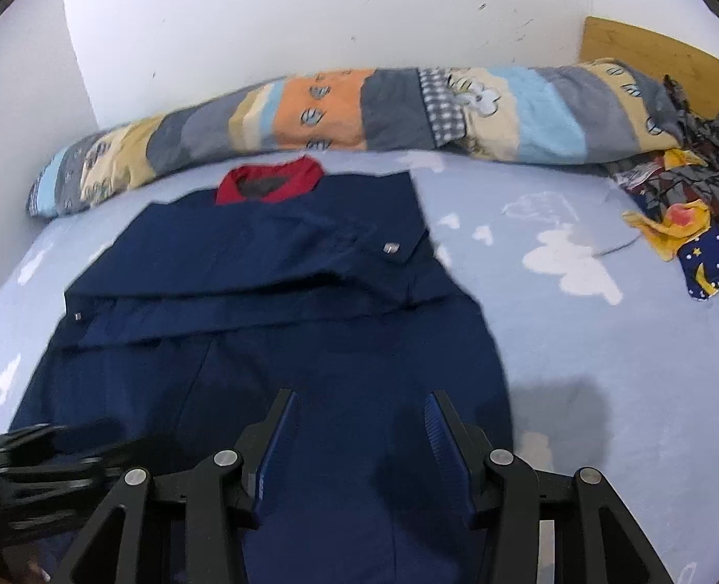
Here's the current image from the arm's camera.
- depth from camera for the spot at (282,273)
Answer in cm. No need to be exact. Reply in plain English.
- Around 29 cm.
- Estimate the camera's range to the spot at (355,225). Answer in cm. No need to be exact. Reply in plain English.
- The spot at (355,225) sits about 33 cm away.
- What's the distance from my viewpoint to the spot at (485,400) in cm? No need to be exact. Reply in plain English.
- Estimated at 19 cm.
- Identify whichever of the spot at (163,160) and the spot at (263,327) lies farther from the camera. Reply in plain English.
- That would be the spot at (163,160).
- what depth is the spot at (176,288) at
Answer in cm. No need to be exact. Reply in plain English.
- Around 30 cm.
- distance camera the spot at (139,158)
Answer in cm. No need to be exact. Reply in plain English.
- Its depth is about 52 cm.
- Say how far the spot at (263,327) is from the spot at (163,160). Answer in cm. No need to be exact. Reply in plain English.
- The distance is about 51 cm.
